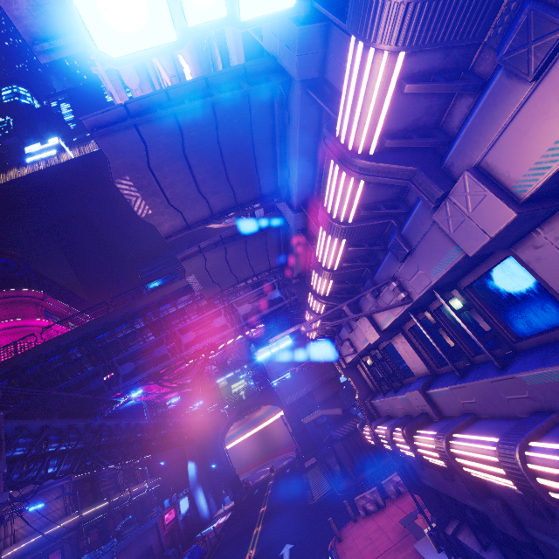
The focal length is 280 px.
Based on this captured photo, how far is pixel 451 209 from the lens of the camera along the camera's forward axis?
3664 millimetres

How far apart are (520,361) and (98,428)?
79.0 ft

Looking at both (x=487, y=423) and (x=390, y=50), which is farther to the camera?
(x=487, y=423)

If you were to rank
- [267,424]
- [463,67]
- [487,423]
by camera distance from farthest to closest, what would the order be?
1. [267,424]
2. [487,423]
3. [463,67]

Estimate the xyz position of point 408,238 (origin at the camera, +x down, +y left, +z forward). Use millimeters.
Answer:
(-720, -2236, 4852)

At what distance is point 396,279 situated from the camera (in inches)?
226

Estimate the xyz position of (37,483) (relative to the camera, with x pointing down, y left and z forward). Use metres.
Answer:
(12.11, 14.39, 16.59)

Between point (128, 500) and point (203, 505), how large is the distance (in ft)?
33.7

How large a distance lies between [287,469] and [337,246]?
51.0 m

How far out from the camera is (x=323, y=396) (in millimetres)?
26312

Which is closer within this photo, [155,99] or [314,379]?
[155,99]

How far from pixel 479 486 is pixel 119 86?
2122 centimetres

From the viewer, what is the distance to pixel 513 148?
9.30ft

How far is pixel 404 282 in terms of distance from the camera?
5555 millimetres

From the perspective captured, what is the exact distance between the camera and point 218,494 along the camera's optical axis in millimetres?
46250

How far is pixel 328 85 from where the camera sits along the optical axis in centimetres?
582

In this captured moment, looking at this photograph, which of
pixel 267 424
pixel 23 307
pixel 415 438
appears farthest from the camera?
pixel 267 424

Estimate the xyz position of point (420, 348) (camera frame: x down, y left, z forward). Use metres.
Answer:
(1.78, -3.61, 7.15)

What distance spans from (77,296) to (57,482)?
39.2 m

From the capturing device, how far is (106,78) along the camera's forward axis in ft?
45.0

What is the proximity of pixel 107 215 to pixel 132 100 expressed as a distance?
77.5m

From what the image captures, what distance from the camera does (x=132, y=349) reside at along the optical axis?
71.9 feet

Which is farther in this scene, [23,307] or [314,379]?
[23,307]
